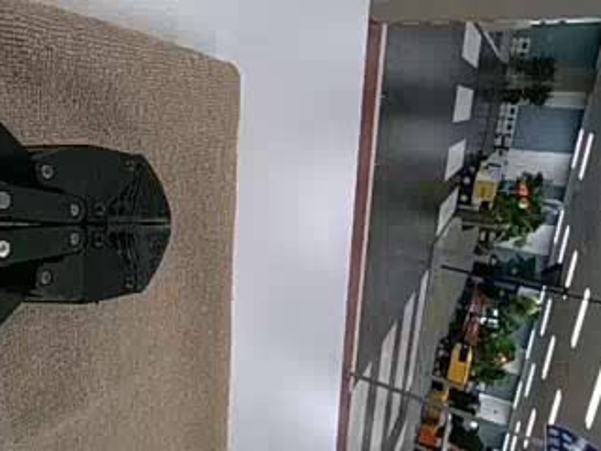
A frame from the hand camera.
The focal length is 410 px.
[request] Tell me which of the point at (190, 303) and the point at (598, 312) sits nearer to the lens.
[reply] point at (190, 303)
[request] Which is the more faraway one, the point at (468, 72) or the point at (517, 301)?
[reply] point at (517, 301)
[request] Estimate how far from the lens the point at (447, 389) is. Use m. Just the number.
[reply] 8.70
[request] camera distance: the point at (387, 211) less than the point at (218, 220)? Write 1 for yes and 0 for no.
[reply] 0
